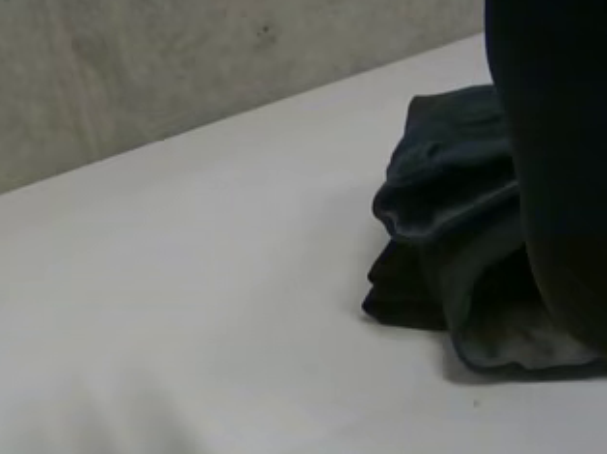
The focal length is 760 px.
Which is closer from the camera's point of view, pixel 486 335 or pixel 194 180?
pixel 486 335

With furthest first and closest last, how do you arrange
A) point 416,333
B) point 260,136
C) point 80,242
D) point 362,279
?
point 260,136 > point 80,242 > point 362,279 > point 416,333

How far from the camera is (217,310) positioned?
0.39 m

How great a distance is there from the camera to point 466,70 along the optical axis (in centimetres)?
76.9

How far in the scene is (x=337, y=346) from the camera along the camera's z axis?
1.094 feet

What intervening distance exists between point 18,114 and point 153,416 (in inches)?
19.53

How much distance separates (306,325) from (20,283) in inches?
8.67

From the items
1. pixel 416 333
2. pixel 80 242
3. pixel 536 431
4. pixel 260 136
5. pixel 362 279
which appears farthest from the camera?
pixel 260 136

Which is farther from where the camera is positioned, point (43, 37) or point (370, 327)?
point (43, 37)

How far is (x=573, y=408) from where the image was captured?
0.890 ft

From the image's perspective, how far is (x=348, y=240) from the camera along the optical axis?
43.3 cm

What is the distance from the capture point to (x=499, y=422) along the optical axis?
0.889ft

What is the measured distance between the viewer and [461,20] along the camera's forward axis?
3.031 feet

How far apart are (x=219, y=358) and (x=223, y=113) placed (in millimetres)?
507

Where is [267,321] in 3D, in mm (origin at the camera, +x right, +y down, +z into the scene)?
(-18, 45, 364)

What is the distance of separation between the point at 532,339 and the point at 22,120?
0.58 meters

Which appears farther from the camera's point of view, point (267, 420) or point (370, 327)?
point (370, 327)

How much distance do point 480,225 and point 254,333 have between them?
12.4 cm

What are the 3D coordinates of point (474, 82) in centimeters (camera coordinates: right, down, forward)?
(15.2, -13.2, 71.9)

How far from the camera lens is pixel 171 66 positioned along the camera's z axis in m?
0.77

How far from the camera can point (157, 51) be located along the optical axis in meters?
0.76

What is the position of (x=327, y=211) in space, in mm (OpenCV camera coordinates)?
(14, -9, 479)

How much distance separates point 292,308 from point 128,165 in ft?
1.27
